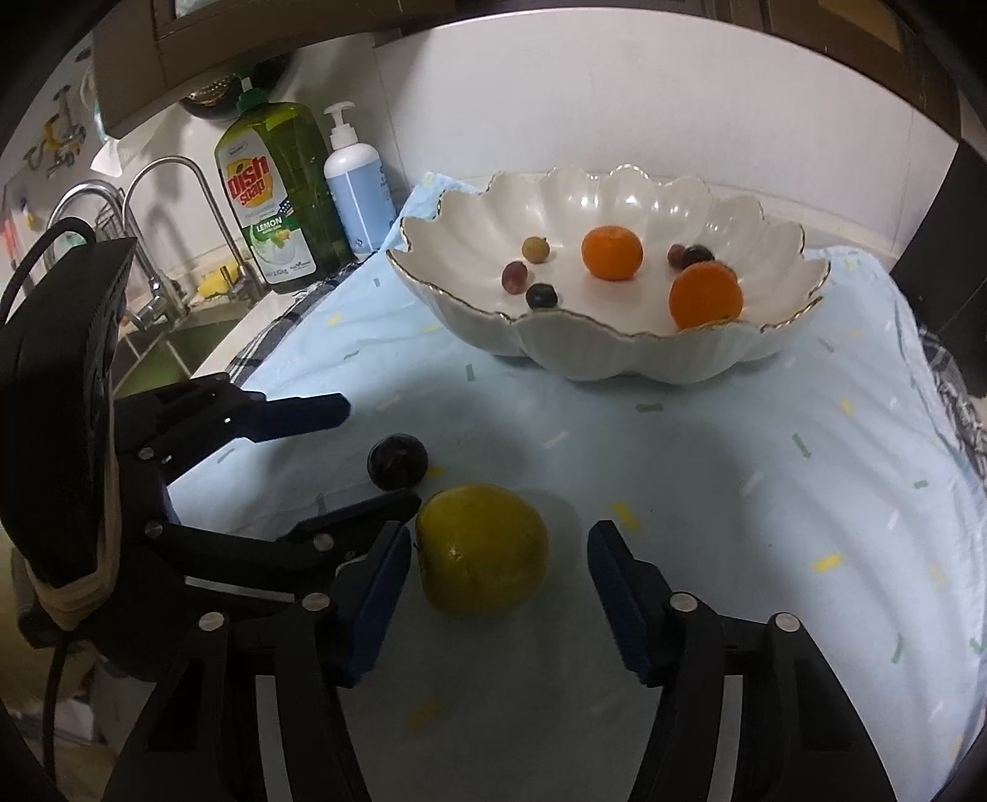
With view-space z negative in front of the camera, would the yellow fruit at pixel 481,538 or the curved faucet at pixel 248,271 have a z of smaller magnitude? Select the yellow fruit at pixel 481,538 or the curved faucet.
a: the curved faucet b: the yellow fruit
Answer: b
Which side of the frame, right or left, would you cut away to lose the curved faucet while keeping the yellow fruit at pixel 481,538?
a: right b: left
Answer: b
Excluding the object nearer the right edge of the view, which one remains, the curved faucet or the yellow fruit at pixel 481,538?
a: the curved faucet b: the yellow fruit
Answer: a
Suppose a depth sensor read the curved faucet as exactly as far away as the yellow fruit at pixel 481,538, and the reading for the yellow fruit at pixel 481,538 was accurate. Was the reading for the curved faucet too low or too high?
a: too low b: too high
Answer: a
